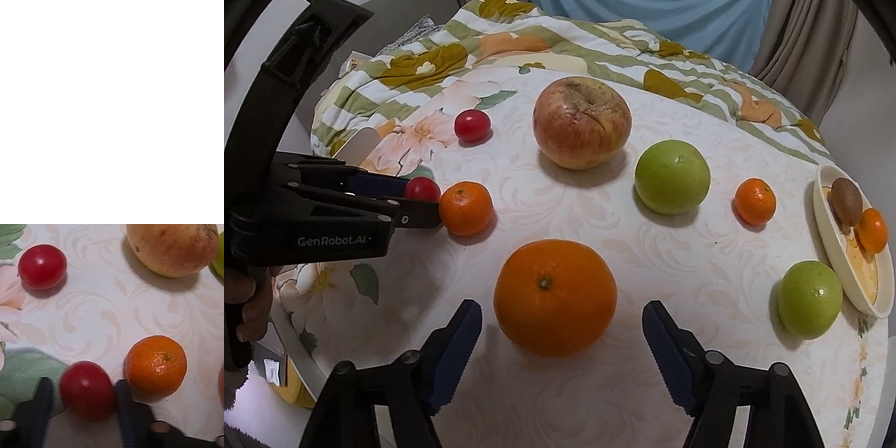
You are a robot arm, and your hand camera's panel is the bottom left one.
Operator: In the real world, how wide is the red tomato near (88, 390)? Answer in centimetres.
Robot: 2.7 centimetres.
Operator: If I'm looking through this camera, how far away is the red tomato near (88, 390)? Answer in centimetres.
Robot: 10.5 centimetres.
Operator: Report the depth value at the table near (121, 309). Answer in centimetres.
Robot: 15.3 centimetres.
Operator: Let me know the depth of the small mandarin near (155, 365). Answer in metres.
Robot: 0.110 metres.
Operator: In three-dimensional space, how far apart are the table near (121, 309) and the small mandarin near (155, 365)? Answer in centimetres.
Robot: 5.5 centimetres.
